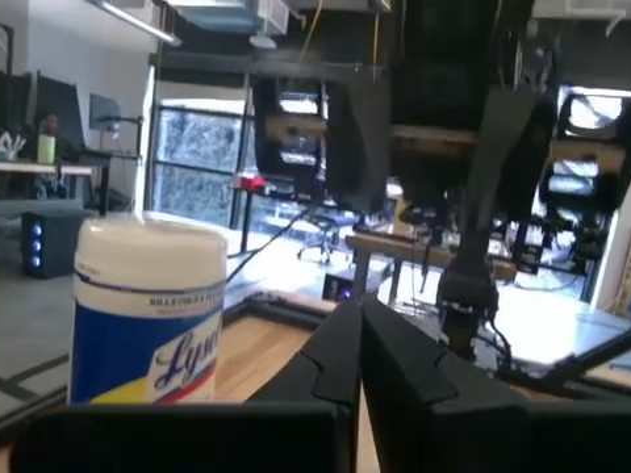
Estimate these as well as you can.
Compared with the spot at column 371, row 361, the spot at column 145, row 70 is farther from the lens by 511 centimeters.
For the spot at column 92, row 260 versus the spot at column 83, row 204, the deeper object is the spot at column 83, row 204.
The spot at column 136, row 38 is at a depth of 505 centimeters.
